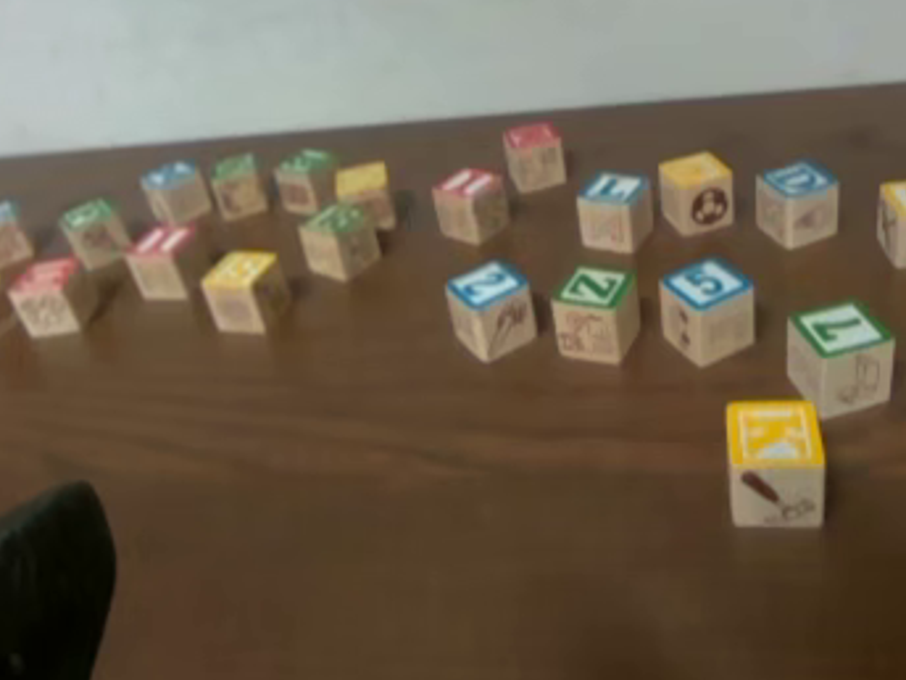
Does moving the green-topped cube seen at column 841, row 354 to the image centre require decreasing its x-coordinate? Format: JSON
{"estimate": "yes"}
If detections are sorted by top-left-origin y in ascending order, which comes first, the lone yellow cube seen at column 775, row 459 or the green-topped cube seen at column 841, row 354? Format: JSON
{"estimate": "the green-topped cube"}
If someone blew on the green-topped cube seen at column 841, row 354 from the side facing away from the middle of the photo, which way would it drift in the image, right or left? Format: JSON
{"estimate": "left"}
